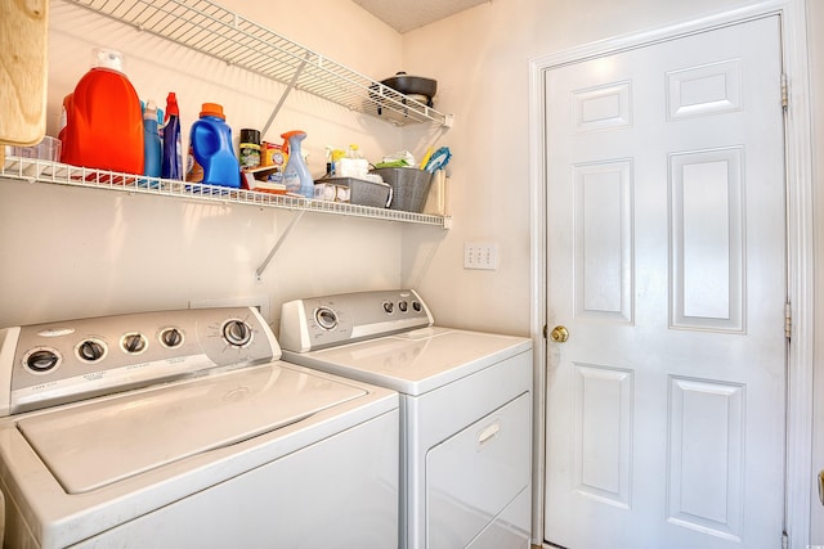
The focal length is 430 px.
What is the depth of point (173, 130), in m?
1.15
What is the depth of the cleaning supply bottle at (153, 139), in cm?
110.7
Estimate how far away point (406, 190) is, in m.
1.91
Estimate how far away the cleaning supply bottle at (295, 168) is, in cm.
146.9
